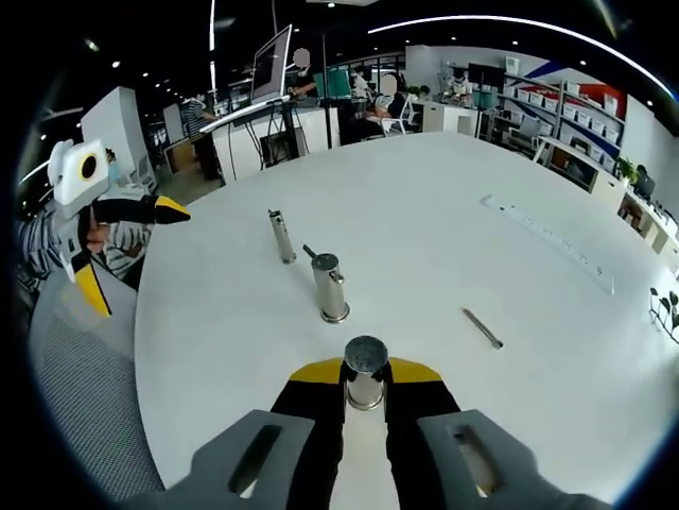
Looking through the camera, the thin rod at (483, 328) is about 6.8 in away.
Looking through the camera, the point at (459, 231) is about 11.1 in away.
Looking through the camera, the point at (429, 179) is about 16.1 in away.
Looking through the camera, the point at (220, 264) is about 10.2 in away.
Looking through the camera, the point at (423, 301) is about 8.0 in away.
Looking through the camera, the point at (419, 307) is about 7.9 in away.
